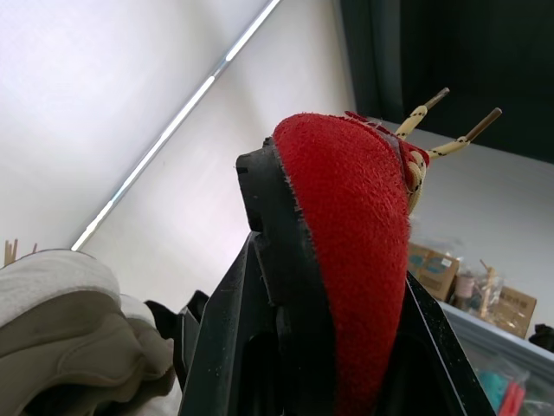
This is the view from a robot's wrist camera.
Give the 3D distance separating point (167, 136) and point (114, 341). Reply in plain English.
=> approx 109.1 cm
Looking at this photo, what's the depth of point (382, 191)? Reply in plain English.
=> Around 6.4 cm.
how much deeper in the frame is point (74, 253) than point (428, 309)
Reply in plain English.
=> Approximately 18.5 cm.
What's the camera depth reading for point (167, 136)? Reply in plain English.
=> 121.7 cm from the camera.
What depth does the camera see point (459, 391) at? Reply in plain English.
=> Somewhere near 5.4 cm.
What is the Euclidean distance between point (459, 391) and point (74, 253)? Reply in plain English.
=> That's roughly 26.7 cm.
